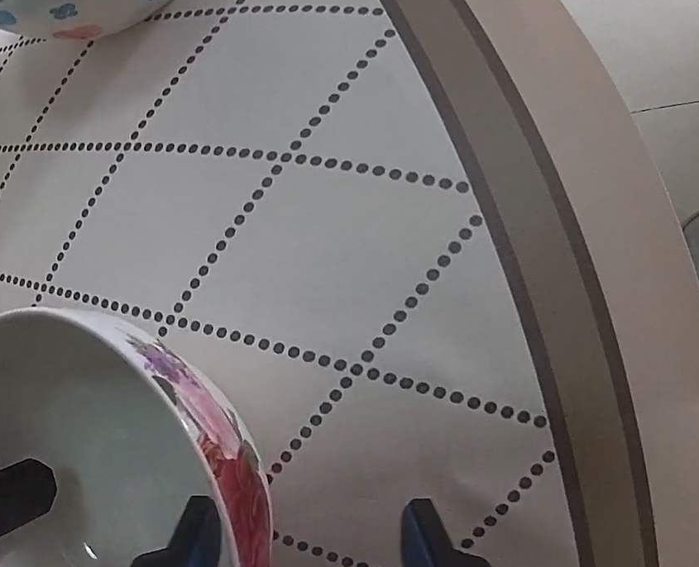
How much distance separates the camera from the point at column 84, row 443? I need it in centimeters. Roughly 14.4 cm.
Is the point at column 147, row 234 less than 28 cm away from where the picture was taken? Yes.
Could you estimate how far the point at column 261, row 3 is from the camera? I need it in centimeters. Roughly 16.4 cm.
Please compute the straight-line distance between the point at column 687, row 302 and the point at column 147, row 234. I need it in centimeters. Roughly 16.9 cm.
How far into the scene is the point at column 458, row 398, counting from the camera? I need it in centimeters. Roughly 13.5 cm.
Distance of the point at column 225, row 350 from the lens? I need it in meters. Roughly 0.152 m.
